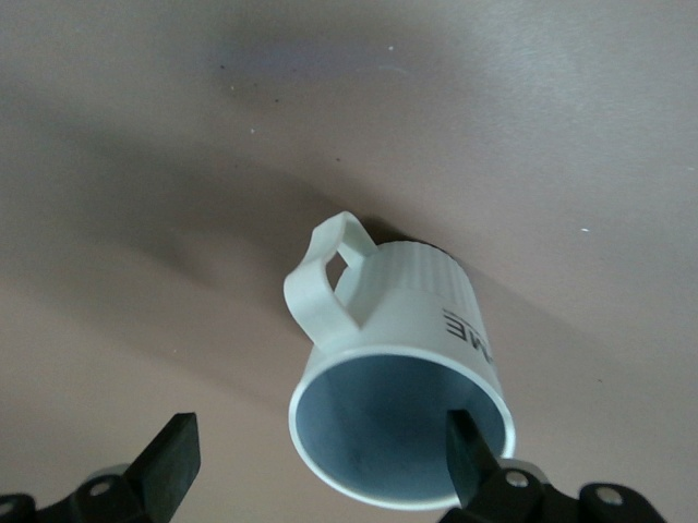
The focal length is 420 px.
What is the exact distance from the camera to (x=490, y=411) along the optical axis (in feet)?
0.52

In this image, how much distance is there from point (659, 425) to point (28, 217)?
15.59 inches

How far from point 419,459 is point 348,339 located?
0.07 metres

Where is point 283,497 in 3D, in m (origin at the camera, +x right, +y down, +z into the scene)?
(-0.054, 0.185, 0.330)

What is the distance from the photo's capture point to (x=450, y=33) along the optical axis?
0.18 meters

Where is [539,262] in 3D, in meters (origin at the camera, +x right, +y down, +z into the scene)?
(0.096, -0.001, 0.216)

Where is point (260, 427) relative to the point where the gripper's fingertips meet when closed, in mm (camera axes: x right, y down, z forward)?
(-54, 57, 135)

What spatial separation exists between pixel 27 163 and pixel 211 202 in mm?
107

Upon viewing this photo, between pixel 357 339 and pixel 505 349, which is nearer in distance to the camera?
pixel 357 339

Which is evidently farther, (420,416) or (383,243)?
(383,243)

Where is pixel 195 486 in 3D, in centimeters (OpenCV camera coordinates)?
(-12.7, 18.2, 34.1)

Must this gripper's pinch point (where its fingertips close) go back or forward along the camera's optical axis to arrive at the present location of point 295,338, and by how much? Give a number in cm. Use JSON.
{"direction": "forward", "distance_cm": 9.6}

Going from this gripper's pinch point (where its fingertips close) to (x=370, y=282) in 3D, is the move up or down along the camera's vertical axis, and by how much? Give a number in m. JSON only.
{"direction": "up", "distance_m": 0.051}

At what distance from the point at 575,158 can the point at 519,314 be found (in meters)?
0.09

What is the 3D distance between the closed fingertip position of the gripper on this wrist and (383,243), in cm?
9.6

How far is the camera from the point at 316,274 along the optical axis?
146 millimetres

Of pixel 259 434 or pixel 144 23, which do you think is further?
pixel 259 434

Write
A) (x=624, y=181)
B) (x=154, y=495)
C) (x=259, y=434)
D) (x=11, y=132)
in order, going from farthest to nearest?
(x=259, y=434)
(x=11, y=132)
(x=624, y=181)
(x=154, y=495)

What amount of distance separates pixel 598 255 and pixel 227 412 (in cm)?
25.3

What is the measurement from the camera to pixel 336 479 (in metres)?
0.17

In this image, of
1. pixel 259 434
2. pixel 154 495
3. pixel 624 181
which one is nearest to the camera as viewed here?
pixel 154 495

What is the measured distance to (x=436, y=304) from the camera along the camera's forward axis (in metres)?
0.17

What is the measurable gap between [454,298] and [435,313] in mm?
22

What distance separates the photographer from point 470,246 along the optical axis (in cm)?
21.8

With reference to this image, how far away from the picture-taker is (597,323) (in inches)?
8.90

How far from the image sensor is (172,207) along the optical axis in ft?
0.76

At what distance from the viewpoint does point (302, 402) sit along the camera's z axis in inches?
6.19
